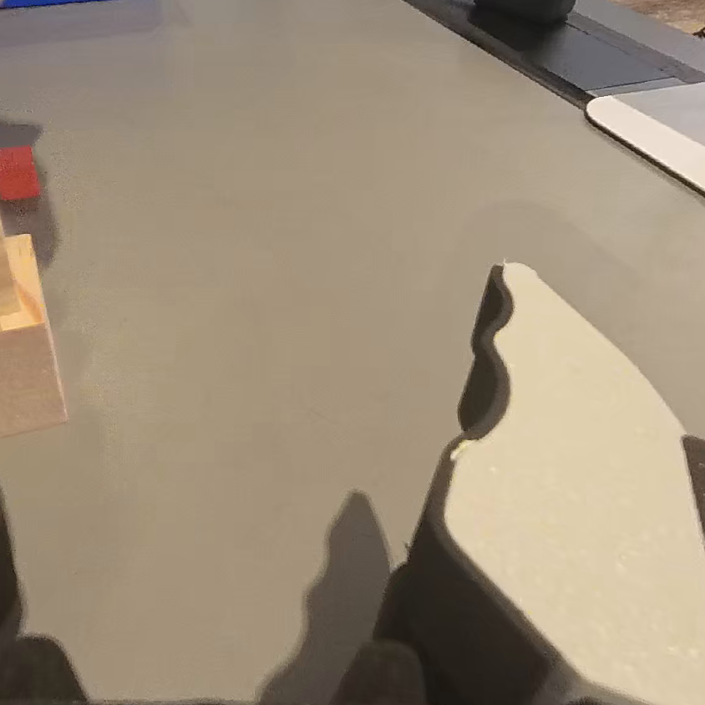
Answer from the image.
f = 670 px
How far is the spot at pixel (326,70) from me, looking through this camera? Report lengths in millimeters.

480 mm

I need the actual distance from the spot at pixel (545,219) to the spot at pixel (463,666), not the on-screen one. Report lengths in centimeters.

32.1 cm

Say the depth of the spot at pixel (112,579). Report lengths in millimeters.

197 mm

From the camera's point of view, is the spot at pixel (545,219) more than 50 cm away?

nope

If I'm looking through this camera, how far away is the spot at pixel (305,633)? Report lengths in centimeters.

19.8 cm

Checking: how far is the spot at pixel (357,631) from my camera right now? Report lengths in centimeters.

20.2 cm

